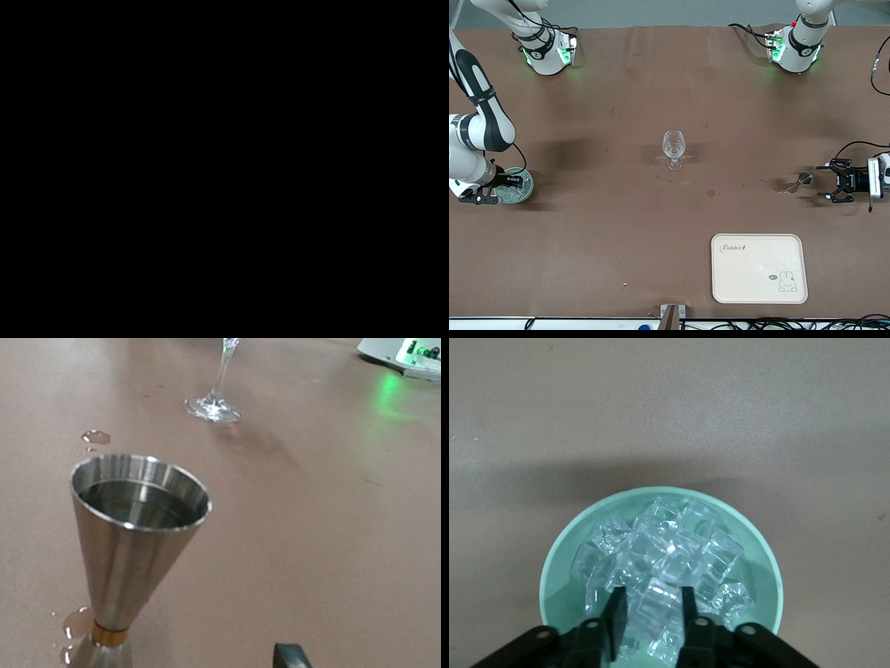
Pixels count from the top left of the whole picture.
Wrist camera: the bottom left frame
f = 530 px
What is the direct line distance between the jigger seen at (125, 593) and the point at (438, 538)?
The estimated distance from the point at (438, 538) to the jigger seen at (125, 593) is 36.3 centimeters.
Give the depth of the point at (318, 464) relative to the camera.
The distance from the camera to the point at (318, 464) comes out to 55.2 centimeters.
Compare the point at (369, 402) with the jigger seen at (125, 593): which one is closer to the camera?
Between the jigger seen at (125, 593) and the point at (369, 402), the nearer to the camera turns out to be the jigger seen at (125, 593).
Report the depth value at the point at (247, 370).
Relative to the camera, the point at (247, 370) sits at a depth of 83.6 centimeters.
